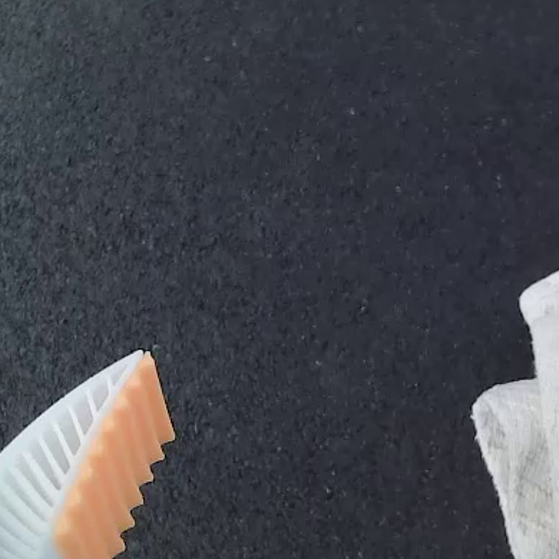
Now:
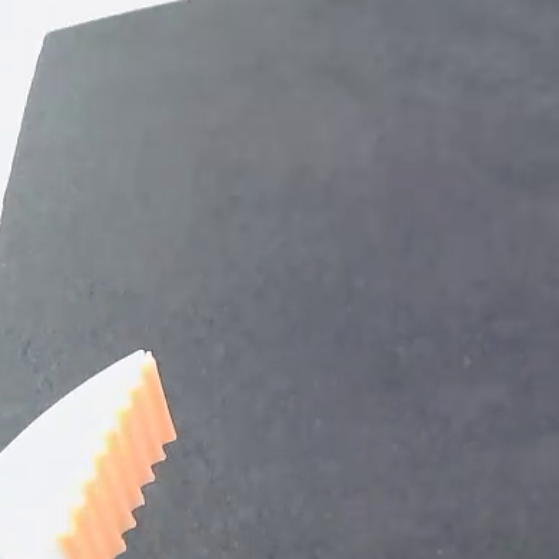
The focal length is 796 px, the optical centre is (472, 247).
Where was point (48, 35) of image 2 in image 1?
out of view
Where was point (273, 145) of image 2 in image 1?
out of view
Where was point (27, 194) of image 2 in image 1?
out of view
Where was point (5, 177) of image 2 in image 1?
out of view
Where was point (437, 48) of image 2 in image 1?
out of view
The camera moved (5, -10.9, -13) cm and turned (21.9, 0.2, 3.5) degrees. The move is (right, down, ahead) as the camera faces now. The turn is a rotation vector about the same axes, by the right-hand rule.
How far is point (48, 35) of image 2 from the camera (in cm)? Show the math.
Same point in image 1: out of view, so can't triangulate
Depth ~ 65.5 cm
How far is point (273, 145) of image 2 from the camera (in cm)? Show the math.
Same point in image 1: out of view, so can't triangulate
Depth ~ 55.8 cm
